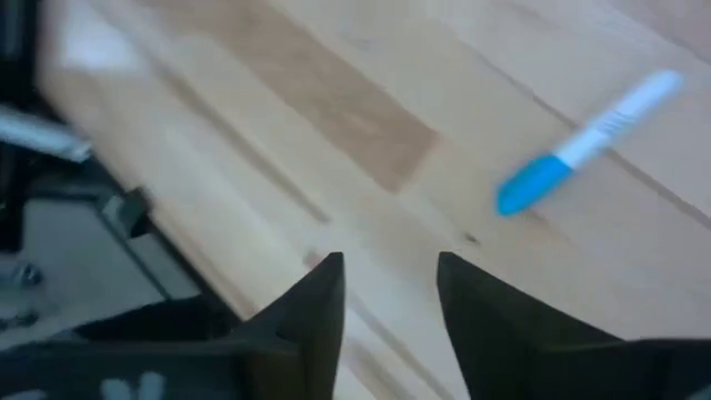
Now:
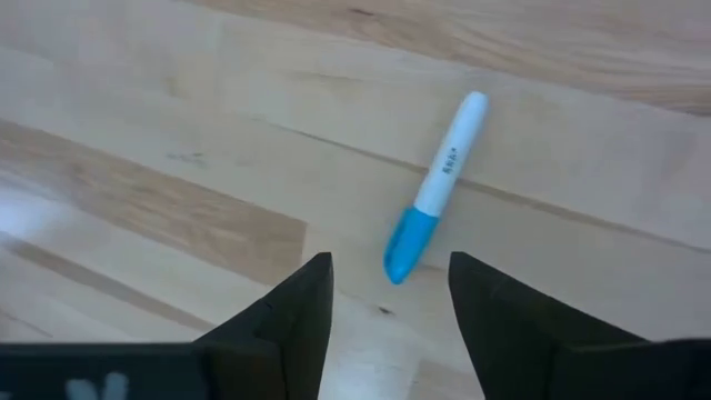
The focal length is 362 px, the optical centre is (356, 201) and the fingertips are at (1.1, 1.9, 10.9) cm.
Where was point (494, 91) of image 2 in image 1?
[689, 77]
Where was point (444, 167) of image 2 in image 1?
[604, 128]
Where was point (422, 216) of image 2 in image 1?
[559, 165]
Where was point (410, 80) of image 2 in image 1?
[610, 41]
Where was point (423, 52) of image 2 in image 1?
[638, 20]
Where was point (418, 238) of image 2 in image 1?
[543, 183]
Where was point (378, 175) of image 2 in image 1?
[530, 115]
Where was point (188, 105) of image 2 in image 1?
out of view
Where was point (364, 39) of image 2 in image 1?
out of view
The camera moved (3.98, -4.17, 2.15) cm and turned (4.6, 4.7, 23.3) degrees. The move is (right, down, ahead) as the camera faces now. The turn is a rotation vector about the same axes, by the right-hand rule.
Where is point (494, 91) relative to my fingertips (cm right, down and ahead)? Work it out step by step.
Match in image 1: (689, 77)
Lens distortion: small
With the camera's turn undone = (689, 77) rotated by (-4.6, -4.7, -23.3) degrees = (567, 11)
Parallax in y = 11 - 91 = -80 px
Pixels from centre = 11 - 201 = -190 px
Depth = (focal length * move down - pixels from centre * move ahead) / parallax = (362 * (-4.17) - (-190) * 2.15) / (-80) = (-1509.54 - (-408.5)) / (-80) = -1101.04 / (-80) = 13.8 cm
Right of the camera = (x - centre x) * depth / focal length = (494 - 356) * 13.8 / 362 = 5.3 cm
Down from the camera = (y - centre y) * depth / focal length = (91 - 201) * 13.8 / 362 = -4.2 cm
From the fingertips = (right, down, depth) - fingertips = (5.3, -4.2, 13.8) - (1.1, 1.9, 10.9) = (4.2, -6.1, 2.9) cm
Between the fingers? no
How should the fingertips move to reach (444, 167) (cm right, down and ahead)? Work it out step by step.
Match in image 1: (604, 128)
Lens distortion: small
With the camera's turn undone = (604, 128) rotated by (-4.6, -4.7, -23.3) degrees = (519, 80)
Parallax in y = 80 - 167 = -87 px
Pixels from centre = 80 - 201 = -121 px
Depth = (focal length * move down - pixels from centre * move ahead) / parallax = (362 * (-4.17) - (-121) * 2.15) / (-87) = (-1509.54 - (-260.15)) / (-87) = -1249.39 / (-87) = 14.4 cm
Right of the camera = (x - centre x) * depth / focal length = (444 - 356) * 14.4 / 362 = 3.5 cm
Down from the camera = (y - centre y) * depth / focal length = (167 - 201) * 14.4 / 362 = -1.4 cm
From the fingertips = (right, down, depth) - fingertips = (3.5, -1.4, 14.4) - (1.1, 1.9, 10.9) = (2.4, -3.3, 3.5) cm
Between the fingers? no
